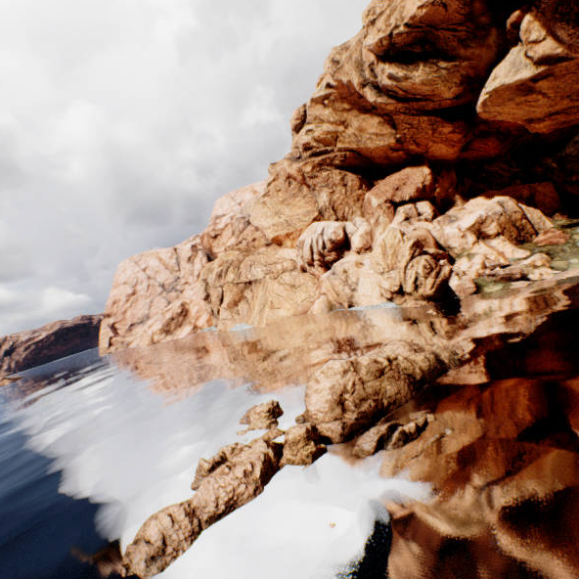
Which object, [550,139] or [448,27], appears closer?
[448,27]

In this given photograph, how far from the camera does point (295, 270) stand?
57.5 m

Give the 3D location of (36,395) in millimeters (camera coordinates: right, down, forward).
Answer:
(-40084, 16827, 48614)

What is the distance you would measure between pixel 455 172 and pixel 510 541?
52.2m

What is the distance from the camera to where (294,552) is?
27.0 ft

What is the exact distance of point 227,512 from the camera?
10335 millimetres

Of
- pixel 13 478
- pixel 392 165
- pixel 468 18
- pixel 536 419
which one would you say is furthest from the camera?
pixel 392 165

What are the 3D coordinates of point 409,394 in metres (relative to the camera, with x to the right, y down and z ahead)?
(5.48, 4.82, 14.39)

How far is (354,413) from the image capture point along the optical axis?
1296 cm

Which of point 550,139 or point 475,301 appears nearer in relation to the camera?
point 475,301

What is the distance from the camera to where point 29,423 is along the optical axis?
102ft

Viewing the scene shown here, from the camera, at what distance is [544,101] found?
28217 millimetres

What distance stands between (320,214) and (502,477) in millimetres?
50307

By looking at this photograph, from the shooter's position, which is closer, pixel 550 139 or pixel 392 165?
pixel 550 139

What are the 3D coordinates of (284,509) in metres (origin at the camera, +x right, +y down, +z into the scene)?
(-0.18, 6.99, 9.87)

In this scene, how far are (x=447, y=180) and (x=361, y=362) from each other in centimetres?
4107

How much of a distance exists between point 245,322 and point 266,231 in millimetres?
19507

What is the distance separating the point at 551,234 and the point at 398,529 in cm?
3818

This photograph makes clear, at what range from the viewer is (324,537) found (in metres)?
8.41

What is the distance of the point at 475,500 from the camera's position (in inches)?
327

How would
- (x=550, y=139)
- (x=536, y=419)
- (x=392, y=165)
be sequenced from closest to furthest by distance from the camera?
(x=536, y=419), (x=550, y=139), (x=392, y=165)

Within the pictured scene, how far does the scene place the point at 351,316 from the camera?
1456 inches

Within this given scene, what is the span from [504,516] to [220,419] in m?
14.5
